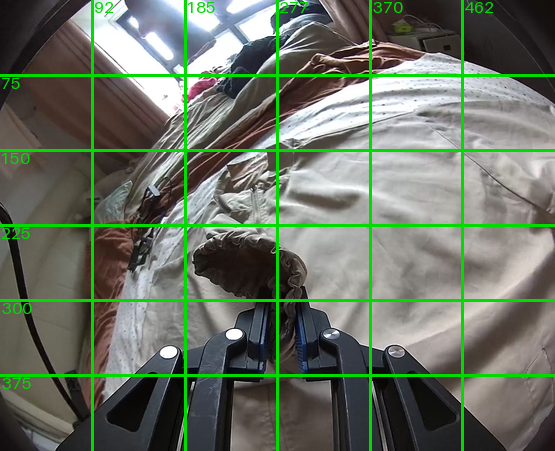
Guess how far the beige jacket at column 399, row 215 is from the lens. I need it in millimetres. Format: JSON {"answer_mm": 198}
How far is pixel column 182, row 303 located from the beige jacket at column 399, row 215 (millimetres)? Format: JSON {"answer_mm": 331}
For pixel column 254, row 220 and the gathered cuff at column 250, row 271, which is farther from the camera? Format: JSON {"answer": "pixel column 254, row 220"}
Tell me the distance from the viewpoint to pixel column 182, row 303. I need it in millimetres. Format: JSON {"answer_mm": 316}
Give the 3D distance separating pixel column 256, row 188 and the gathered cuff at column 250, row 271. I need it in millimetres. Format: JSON {"answer_mm": 294}
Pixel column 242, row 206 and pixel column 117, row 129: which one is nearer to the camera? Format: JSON {"answer": "pixel column 242, row 206"}
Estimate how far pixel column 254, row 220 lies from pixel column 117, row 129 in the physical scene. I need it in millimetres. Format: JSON {"answer_mm": 1468}
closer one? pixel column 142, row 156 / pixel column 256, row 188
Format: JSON {"answer": "pixel column 256, row 188"}
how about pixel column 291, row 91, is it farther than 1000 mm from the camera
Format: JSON {"answer": false}
